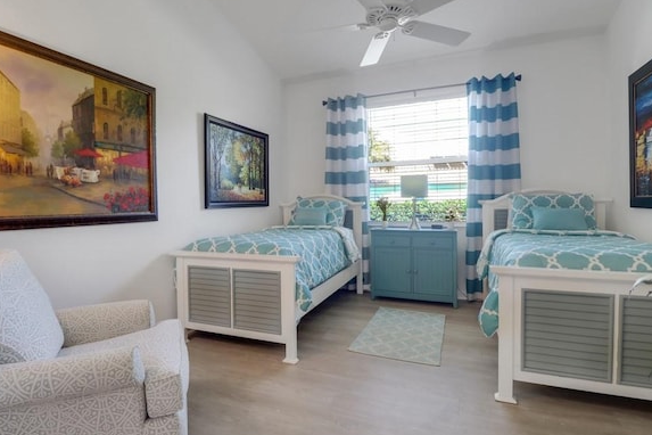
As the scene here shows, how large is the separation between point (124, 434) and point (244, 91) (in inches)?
132

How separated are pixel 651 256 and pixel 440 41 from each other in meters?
1.91

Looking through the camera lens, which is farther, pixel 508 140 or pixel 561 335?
pixel 508 140

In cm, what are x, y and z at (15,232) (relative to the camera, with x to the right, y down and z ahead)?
(-165, 8, 173)

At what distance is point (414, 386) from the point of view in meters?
2.01

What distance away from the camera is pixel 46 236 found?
1.86 meters

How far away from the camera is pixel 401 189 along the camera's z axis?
3.83 m

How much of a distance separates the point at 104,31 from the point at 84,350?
2024 mm

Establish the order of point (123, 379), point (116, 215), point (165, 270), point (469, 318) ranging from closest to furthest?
point (123, 379)
point (116, 215)
point (165, 270)
point (469, 318)

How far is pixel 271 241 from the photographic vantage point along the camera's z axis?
100.0 inches

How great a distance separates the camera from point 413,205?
12.9 ft

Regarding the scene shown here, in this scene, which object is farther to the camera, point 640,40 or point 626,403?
point 640,40

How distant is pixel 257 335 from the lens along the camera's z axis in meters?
2.42

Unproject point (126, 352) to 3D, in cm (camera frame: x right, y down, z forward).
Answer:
(-68, 46, 112)

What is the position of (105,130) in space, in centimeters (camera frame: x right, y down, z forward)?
(-148, -58, 220)

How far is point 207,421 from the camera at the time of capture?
64.6 inches

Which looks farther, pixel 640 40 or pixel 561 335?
pixel 640 40

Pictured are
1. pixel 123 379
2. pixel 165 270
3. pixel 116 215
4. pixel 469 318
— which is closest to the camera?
pixel 123 379

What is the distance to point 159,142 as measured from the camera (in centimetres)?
264

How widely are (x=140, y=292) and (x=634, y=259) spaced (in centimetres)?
301

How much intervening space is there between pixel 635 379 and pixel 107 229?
10.2 feet

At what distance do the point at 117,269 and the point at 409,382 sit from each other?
81.2 inches

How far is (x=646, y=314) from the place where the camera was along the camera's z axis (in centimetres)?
167
